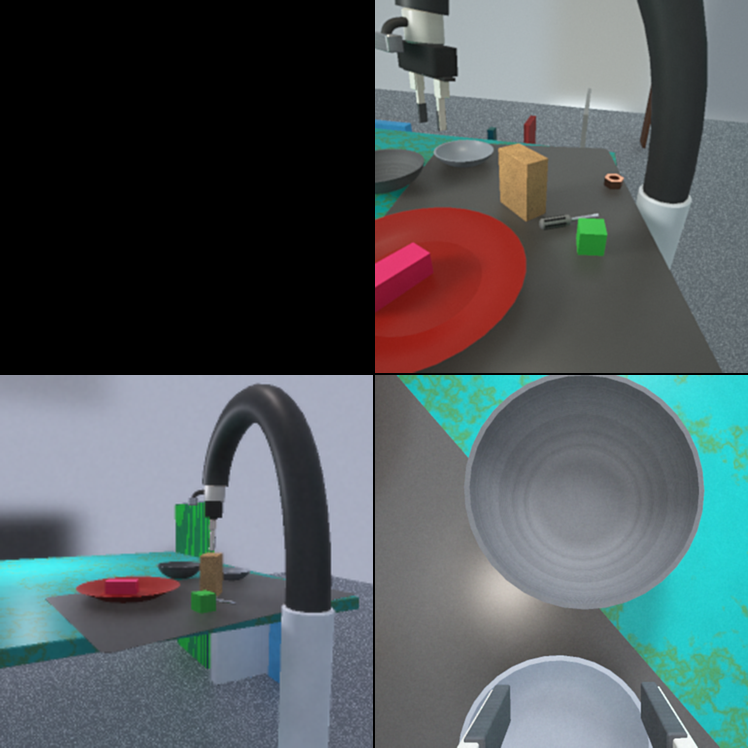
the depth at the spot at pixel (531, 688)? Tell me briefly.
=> In this image, the depth of the spot at pixel (531, 688) is roughly 206 mm.
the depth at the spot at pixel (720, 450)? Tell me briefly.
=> In this image, the depth of the spot at pixel (720, 450) is roughly 213 mm.
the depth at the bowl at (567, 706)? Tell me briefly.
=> In this image, the depth of the bowl at (567, 706) is roughly 207 mm.
